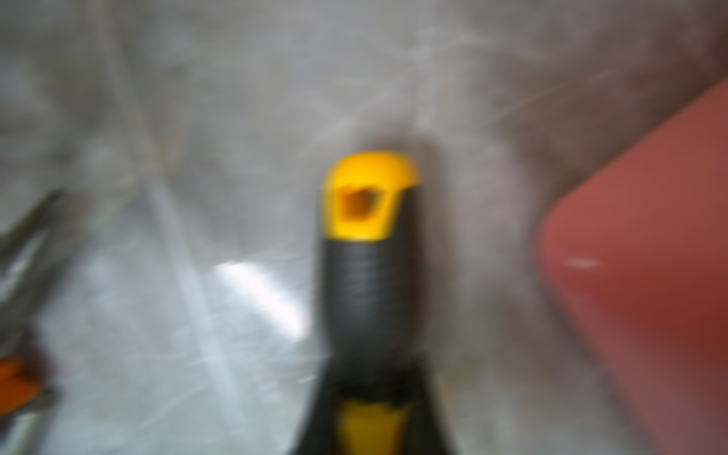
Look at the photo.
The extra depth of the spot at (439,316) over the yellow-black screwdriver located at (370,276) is 3 cm.
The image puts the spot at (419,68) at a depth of 9 cm.
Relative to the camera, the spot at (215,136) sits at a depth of 9 cm.
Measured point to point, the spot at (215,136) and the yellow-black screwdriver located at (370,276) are 8 cm apart.
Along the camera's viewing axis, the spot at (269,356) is 10 cm out.
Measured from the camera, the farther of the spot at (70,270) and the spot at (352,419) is the spot at (70,270).
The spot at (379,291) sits 6 cm from the camera.
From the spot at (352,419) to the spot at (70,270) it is 12 cm.
